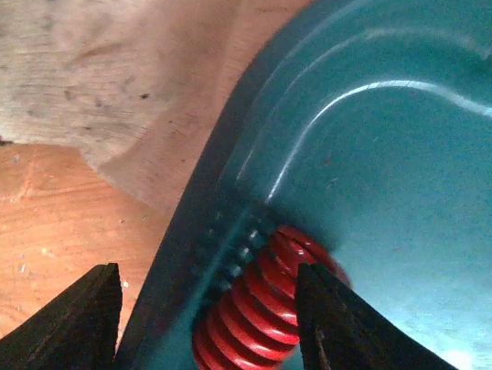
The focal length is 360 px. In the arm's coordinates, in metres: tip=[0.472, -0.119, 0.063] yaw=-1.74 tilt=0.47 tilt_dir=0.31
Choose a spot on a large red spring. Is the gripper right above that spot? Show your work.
Large red spring: at (247, 332)
Where the gripper would land: (220, 260)
Gap right in the image ≈ 0.009 m
Gap up in the image ≈ -0.019 m
Image right, in the arm's axes = (cos(yaw), sin(yaw)) = (cos(-1.74), sin(-1.74)) = (-0.168, -0.986)
Image up, in the arm's axes = (-sin(yaw), cos(yaw)) = (0.986, -0.168)
Move = gap right × image right + gap up × image up = 0.009 × (-0.168, -0.986) + (-0.019) × (0.986, -0.168) = (-0.020, -0.006) m
Goal = tip + move = (0.472, -0.119) + (-0.020, -0.006) = (0.452, -0.125) m
Length of the move = √((-0.020)² + (-0.006)²) = 0.021 m
Lined up (within 0.02 m)? 0.021 ≥ 0.02, so no
